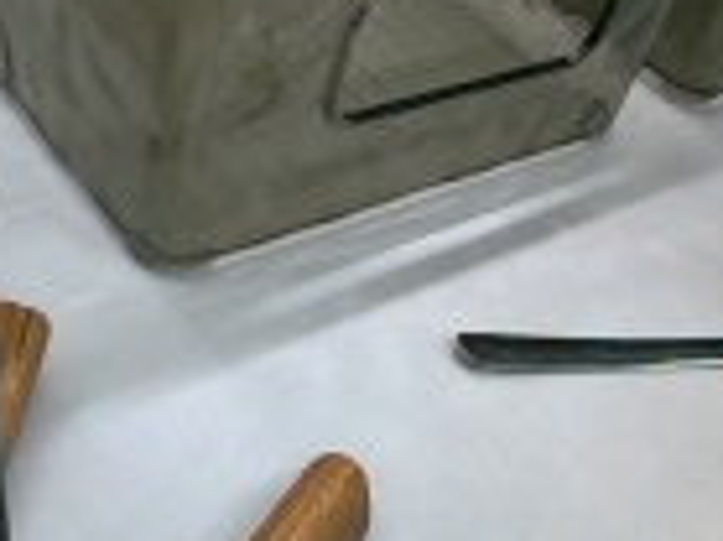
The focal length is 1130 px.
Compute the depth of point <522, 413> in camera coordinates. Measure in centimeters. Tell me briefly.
The distance from the camera to point <522, 413> is 22.9 centimeters.
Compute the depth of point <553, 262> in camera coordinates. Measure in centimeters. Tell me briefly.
The distance from the camera to point <553, 262> is 26.9 centimeters.
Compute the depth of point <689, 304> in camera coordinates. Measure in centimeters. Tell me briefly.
The distance from the camera to point <689, 304> is 27.0 centimeters.
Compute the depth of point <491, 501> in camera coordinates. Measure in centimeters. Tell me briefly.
The distance from the camera to point <491, 501> is 21.0 centimeters.
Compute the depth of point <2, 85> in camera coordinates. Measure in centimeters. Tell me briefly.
The distance from the camera to point <2, 85> is 26.1 centimeters.
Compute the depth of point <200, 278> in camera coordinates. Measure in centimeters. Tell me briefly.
The distance from the camera to point <200, 278> is 23.5 centimeters.
